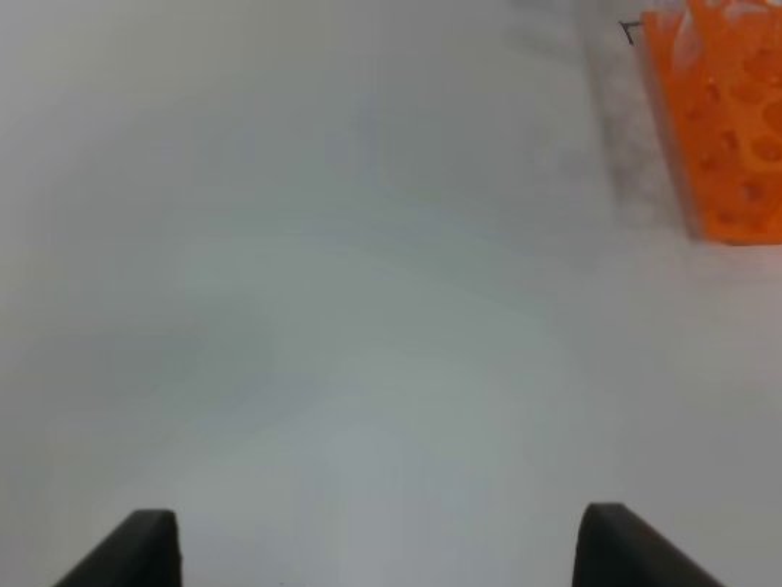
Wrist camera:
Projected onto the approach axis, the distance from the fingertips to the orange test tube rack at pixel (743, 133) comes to 33.6 cm.
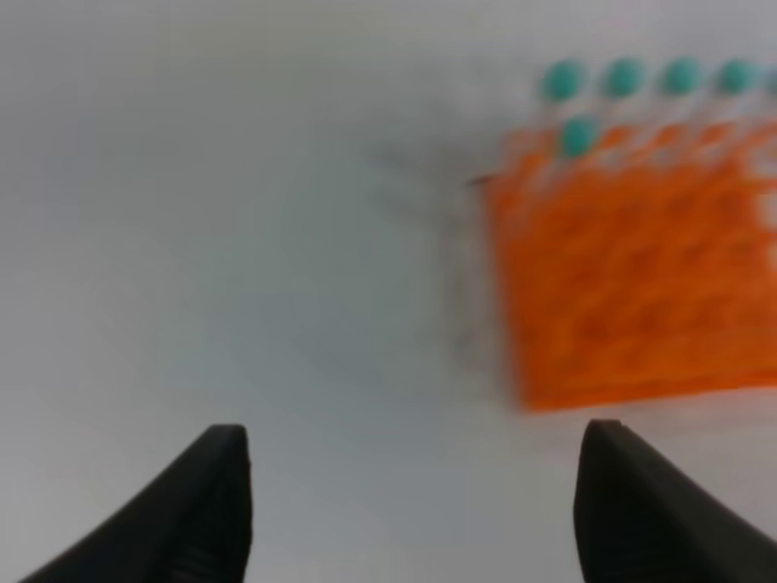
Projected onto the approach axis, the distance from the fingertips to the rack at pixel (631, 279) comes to 34.0 cm.
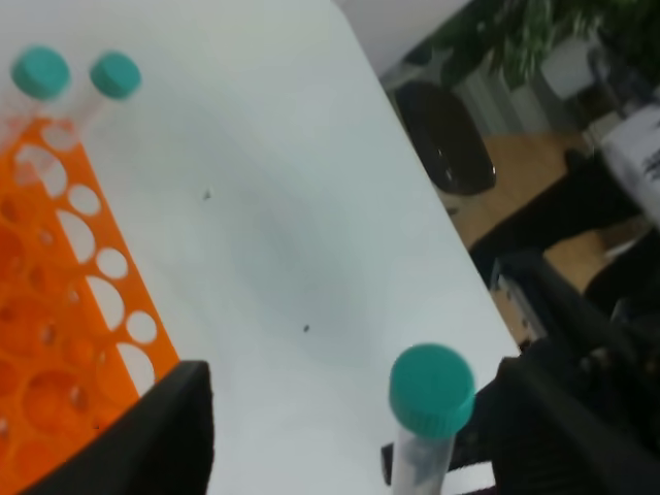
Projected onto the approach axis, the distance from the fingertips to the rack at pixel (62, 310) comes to 17.5 cm.
